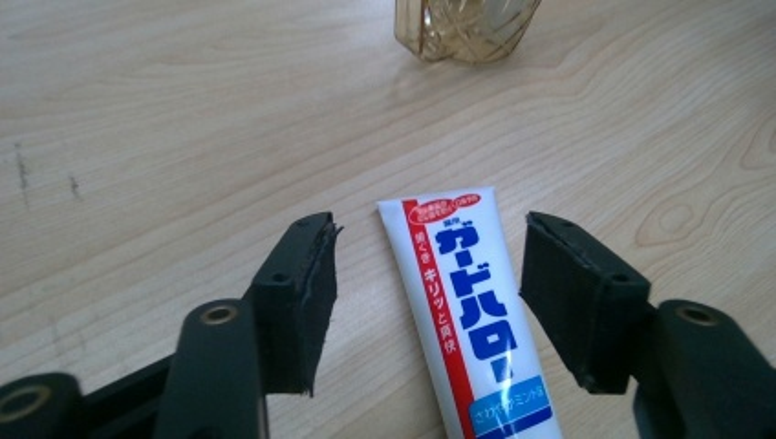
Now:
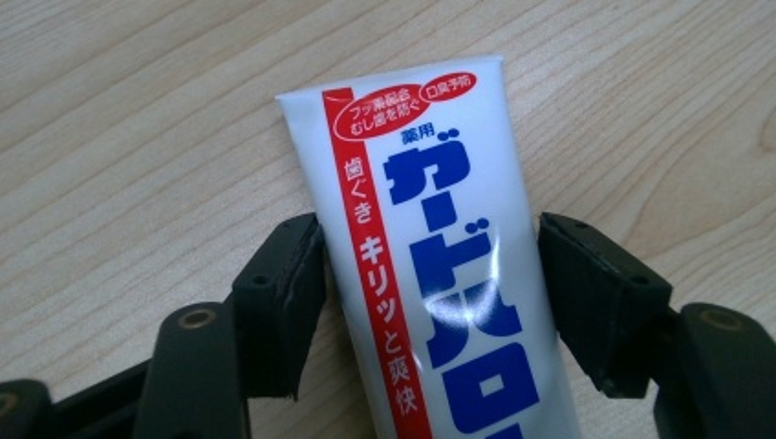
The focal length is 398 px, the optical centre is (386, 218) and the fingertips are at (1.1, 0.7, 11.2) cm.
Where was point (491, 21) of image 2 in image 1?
[487, 170]
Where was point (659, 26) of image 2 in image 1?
[575, 179]
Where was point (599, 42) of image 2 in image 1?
[545, 185]
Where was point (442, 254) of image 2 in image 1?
[466, 277]
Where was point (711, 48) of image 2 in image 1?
[604, 192]
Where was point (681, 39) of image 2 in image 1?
[588, 186]
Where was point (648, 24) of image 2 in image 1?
[570, 177]
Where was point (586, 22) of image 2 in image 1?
[537, 174]
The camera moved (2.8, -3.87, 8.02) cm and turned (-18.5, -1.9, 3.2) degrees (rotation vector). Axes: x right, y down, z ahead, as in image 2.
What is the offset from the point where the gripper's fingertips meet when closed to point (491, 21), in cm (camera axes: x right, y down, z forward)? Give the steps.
Match in image 1: (487, 170)
Lens distortion: small
With the camera's turn undone = (487, 170) rotated by (18.5, 1.9, -3.2) degrees = (505, 21)
Disparity in x = 505 − 491 = 14 px
Pixels from centre = 505 − 386 = 119 px
Depth = (focal length × move right − pixels from centre × move ahead) ÷ disparity = (398 × 2.8 − 119 × 8.02) ÷ 14 = (1114.4 − 954.38) ÷ 14 = 160.02 ÷ 14 = 11.4 cm
Right of the camera = (x − centre x) × depth ÷ focal length = (491 − 386) × 11.4 ÷ 398 = 3.0 cm
Down from the camera = (y − centre y) × depth ÷ focal length = (21 − 218) × 11.4 ÷ 398 = -5.6 cm
Offset = (right, down, depth) − fingertips = (3.0, -5.6, 11.4) − (1.1, 0.7, 11.2) = (1.9, -6.3, 0.2) cm
Between the fingers? no
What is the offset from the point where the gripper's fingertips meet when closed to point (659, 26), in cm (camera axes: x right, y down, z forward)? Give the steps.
Match in image 1: (575, 179)
Lens distortion: small
With the camera's turn undone = (575, 179) rotated by (18.5, 1.9, -3.2) degrees = (604, 25)
Disparity in x = 604 − 659 = -55 px
Pixels from centre = 604 − 386 = 218 px
Depth = (focal length × move right − pixels from centre × move ahead) ÷ disparity = (398 × 2.8 − 218 × 8.02) ÷ (-55) = (1114.4 − 1748.36) ÷ (-55) = -633.96 ÷ (-55) = 11.5 cm
Right of the camera ≈ 8.0 cm
Down from the camera ≈ -5.7 cm
Offset = (right, down, depth) − fingertips = (8.0, -5.7, 11.5) − (1.1, 0.7, 11.2) = (6.9, -6.4, 0.3) cm
Between the fingers? no
